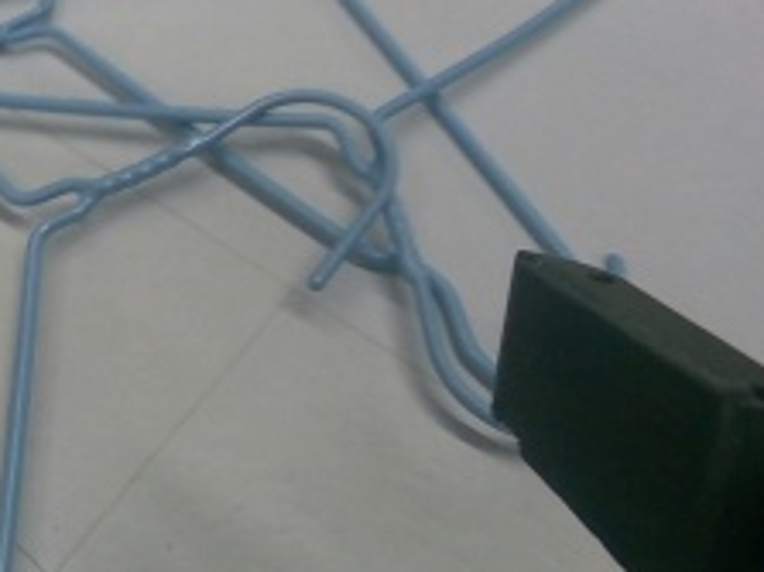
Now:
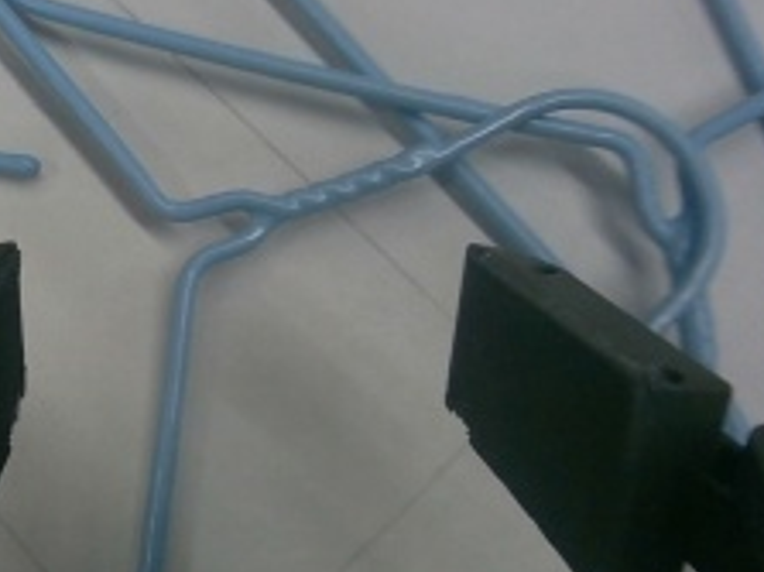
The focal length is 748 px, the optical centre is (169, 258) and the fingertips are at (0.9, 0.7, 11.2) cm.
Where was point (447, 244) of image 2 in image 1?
[226, 206]
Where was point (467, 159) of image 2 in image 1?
[232, 149]
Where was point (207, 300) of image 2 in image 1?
[53, 262]
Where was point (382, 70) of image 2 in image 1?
[163, 103]
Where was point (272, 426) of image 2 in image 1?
[107, 340]
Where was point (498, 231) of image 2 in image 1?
[260, 192]
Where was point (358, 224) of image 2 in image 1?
[162, 203]
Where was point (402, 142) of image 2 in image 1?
[183, 144]
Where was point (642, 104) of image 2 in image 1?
[336, 95]
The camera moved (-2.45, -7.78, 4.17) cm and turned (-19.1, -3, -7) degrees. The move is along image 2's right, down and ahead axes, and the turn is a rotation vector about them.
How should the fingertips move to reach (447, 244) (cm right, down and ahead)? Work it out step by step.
Match in image 1: (226, 206)
Lens distortion: small
Without the rotation = (226, 206) rotated by (19.1, 3, 7) degrees = (295, -50)
Parallax in y = -50 - 244 = -294 px
Pixels from centre = -50 - 258 = -308 px
Depth = (focal length · move down - pixels from centre · move ahead) / parallax = (748 · (-7.78) - (-308) · 4.17) / (-294) = (-5819.44 - (-1284.36)) / (-294) = -4535.08 / (-294) = 15.4 cm
Right of the camera = (x - centre x) · depth / focal length = (447 - 169) · 15.4 / 748 = 5.7 cm
Down from the camera = (y - centre y) · depth / focal length = (244 - 258) · 15.4 / 748 = -0.3 cm
From the fingertips = (right, down, depth) - fingertips = (5.7, -0.3, 15.4) - (0.9, 0.7, 11.2) = (4.8, -1.0, 4.2) cm
Would closing now pinch that exact spot? no
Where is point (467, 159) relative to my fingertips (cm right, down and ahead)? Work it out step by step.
Match in image 1: (232, 149)
Lens distortion: small
Without the rotation = (232, 149) rotated by (19.1, 3, 7) degrees = (312, -118)
Parallax in y = -118 - 159 = -277 px
Pixels from centre = -118 - 258 = -376 px
Depth = (focal length · move down - pixels from centre · move ahead) / parallax = (748 · (-7.78) - (-376) · 4.17) / (-277) = (-5819.44 - (-1567.92)) / (-277) = -4251.52 / (-277) = 15.3 cm
Right of the camera = (x - centre x) · depth / focal length = (467 - 169) · 15.3 / 748 = 6.1 cm
Down from the camera = (y - centre y) · depth / focal length = (159 - 258) · 15.3 / 748 = -2.0 cm
From the fingertips = (right, down, depth) - fingertips = (6.1, -2.0, 15.3) - (0.9, 0.7, 11.2) = (5.2, -2.7, 4.1) cm
Would closing now pinch that exact spot? no
